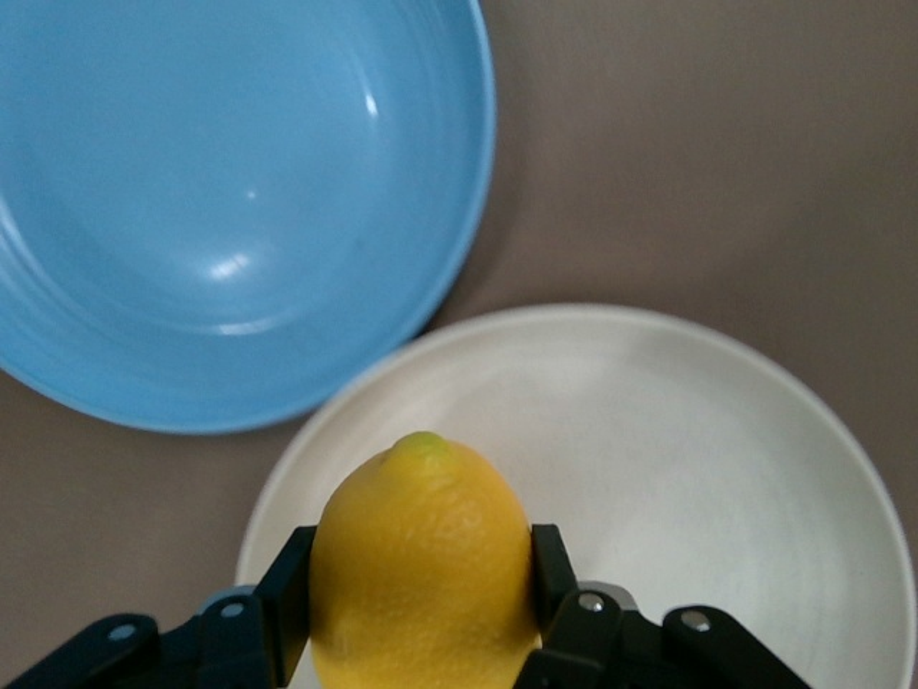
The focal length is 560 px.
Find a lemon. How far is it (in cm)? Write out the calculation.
Location: (419, 560)
Endpoints: (310, 560), (530, 560)
Span in the image = 530 - 310 = 220 px
Physical span ≈ 5.3 cm
Distance from the camera = focal length × physical span / span in the image = 560 × 5.3 / 220 = 13.5 cm
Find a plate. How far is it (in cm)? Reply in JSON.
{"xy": [696, 480], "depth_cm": 19.5}
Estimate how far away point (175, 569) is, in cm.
21.1
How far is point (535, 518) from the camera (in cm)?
20.0
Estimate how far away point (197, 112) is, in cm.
18.4
